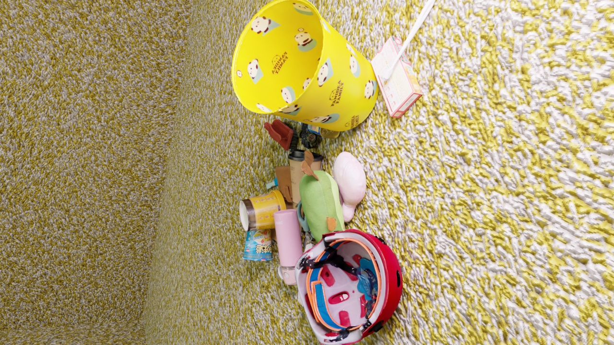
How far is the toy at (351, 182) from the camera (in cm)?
100.9
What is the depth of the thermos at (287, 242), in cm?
119.5
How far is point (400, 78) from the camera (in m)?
0.893
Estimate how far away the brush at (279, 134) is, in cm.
133.5
